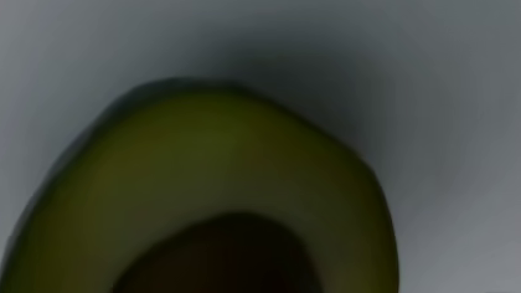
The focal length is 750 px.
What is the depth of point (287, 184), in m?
0.107
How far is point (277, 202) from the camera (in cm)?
10.7
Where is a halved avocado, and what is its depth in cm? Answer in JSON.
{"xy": [197, 273], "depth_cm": 10.4}
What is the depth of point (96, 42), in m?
0.141
